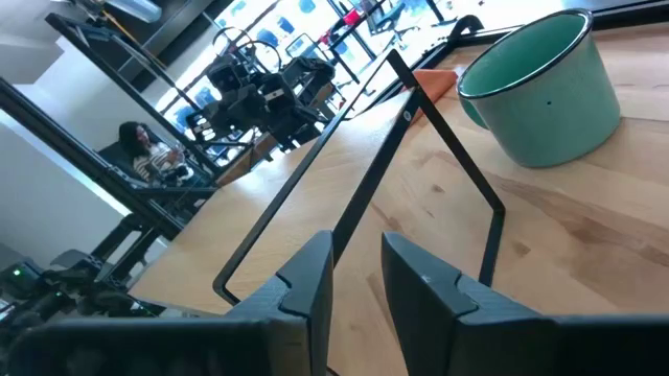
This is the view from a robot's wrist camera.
<question>How far from the camera would you say the spot at [590, 70] is (cm)? Spell it out.</question>
<answer>Twenty-six centimetres.</answer>
<question>How far from the camera would you say the spot at [627, 97] is (cm)? Spell it out.</question>
<answer>Thirty-one centimetres.</answer>
<question>How far from the camera would you say the spot at [289, 23] is (cm)? Spell it out.</question>
<answer>Four hundred two centimetres.</answer>
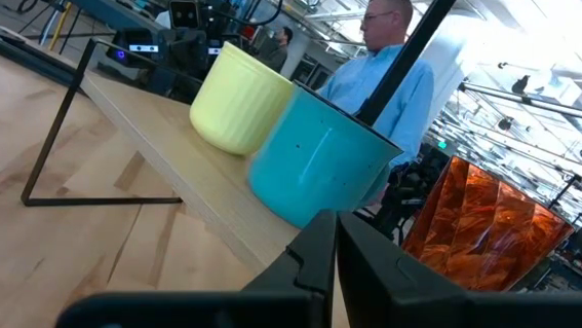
<question>How far from the camera would you say the spot at [68, 12] is (cm)? Spell it out.</question>
<answer>One hundred ten centimetres.</answer>
<question>How far from the camera would you say the spot at [37, 63] is (cm)? Spell it out.</question>
<answer>Sixty-five centimetres.</answer>
<question>How far from the camera would you say the spot at [127, 235] is (cm)? Spell it out.</question>
<answer>Thirty-seven centimetres.</answer>
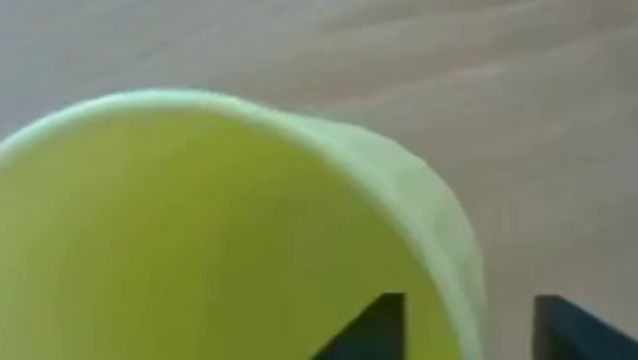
<question>How far from the camera would you say the spot at [348, 304] is (cm)? Spell it out.</question>
<answer>Fourteen centimetres.</answer>
<question>How far from the camera would you say the spot at [548, 358] is (cm)? Spell it out.</question>
<answer>Nine centimetres.</answer>
<question>How far from the camera would you say the spot at [525, 13] is (cm)? Spell it out.</question>
<answer>Seventeen centimetres.</answer>
